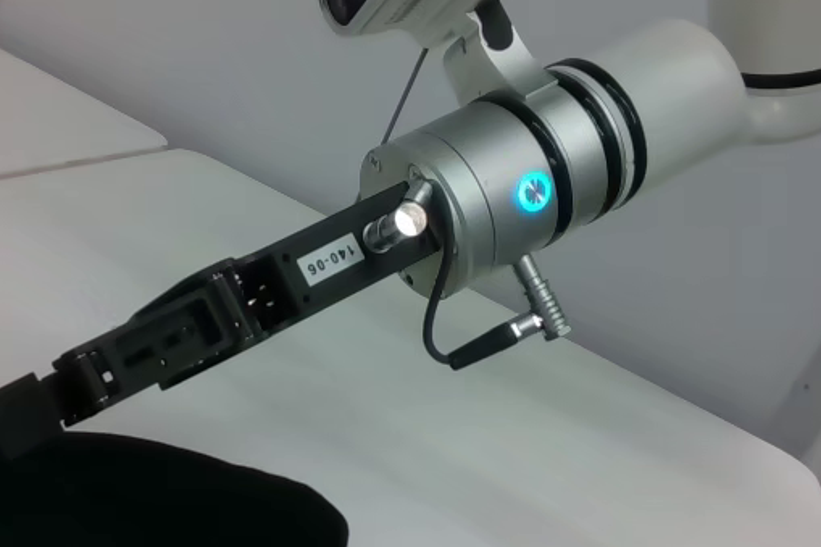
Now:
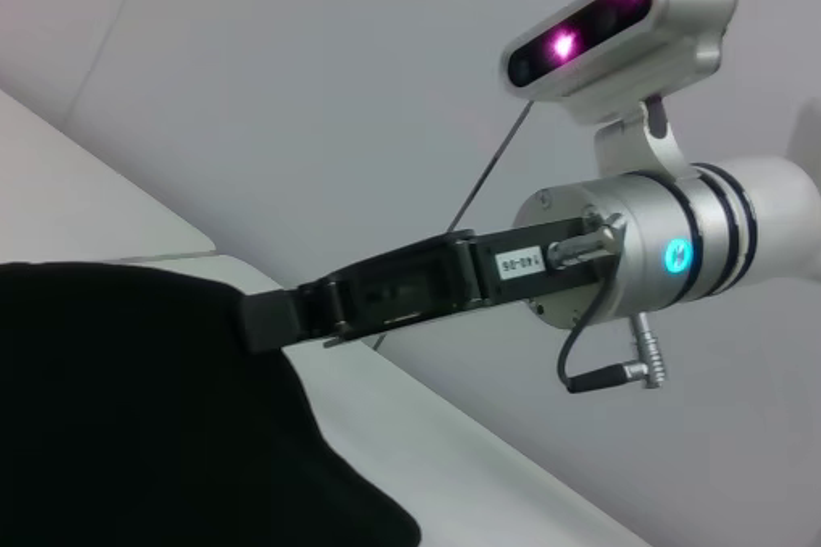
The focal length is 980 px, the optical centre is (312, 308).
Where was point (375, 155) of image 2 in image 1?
[318, 21]
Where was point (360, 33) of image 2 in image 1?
out of view
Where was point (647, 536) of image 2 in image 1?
[645, 374]
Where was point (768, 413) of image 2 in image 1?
[755, 232]
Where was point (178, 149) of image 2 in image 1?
[112, 44]
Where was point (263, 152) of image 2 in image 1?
[202, 34]
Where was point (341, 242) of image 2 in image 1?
[296, 120]
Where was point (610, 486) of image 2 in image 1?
[602, 330]
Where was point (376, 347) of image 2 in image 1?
hidden
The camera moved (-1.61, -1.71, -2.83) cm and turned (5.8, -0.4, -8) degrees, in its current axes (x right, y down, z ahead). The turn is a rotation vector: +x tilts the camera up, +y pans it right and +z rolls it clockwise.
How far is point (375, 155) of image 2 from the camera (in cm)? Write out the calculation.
Same point in image 1: (318, 21)
Lens distortion: small
Corrected for the turn = (318, 21) rotated by (-5.8, 0.4, 8) degrees = (357, 130)
Shift in y = 130 − 155 = -25 px
Pixels from centre = 130 − 308 = -178 px
Depth = (focal length × move down − pixels from centre × move ahead) / shift = (980 × (-1.71) − (-178) × (-2.83)) / (-25) = (-1675.8 − 503.74) / (-25) = -2179.54 / (-25) = 87.2 cm
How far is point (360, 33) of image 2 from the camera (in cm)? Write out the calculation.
Same point in image 1: out of view, so can't triangulate
Depth ≈ 86.1 cm
